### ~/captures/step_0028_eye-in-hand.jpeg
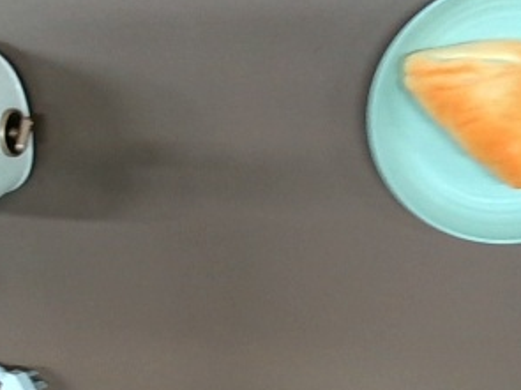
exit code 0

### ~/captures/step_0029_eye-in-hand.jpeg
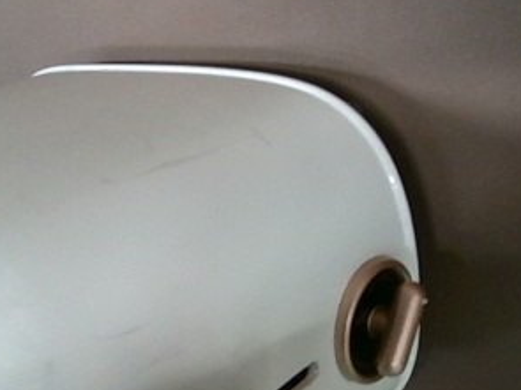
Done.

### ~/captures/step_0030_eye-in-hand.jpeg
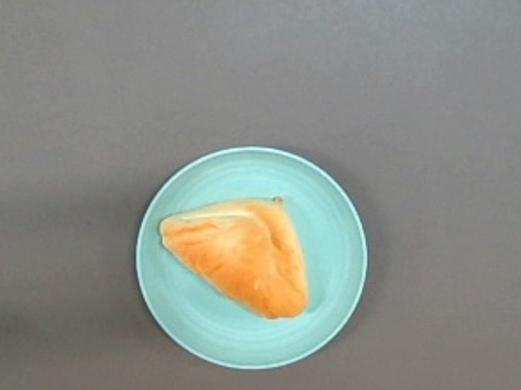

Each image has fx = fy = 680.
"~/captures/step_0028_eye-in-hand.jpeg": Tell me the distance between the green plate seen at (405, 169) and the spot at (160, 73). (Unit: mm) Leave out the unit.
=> 211
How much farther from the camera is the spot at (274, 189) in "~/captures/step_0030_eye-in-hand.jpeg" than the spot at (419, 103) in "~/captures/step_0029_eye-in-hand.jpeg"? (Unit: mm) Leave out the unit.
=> 373
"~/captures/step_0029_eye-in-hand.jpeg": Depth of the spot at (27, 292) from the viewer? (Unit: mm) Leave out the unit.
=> 143
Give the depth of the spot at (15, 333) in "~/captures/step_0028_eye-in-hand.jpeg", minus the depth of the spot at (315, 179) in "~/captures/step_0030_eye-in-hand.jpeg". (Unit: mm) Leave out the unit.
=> 109
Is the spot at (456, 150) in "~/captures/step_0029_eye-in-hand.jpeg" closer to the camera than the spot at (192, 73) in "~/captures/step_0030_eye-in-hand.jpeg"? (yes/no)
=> Yes.
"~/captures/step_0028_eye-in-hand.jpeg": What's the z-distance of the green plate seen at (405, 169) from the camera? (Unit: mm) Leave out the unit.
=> 529
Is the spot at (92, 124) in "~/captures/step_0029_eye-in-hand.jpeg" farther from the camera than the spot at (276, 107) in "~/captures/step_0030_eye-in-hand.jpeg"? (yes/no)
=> No.
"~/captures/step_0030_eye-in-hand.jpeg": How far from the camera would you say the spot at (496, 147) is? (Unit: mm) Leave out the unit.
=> 593
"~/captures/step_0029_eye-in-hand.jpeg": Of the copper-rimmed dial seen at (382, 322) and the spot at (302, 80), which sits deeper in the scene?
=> spot at (302, 80)
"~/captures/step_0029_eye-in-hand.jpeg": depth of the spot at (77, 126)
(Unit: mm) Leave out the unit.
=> 211
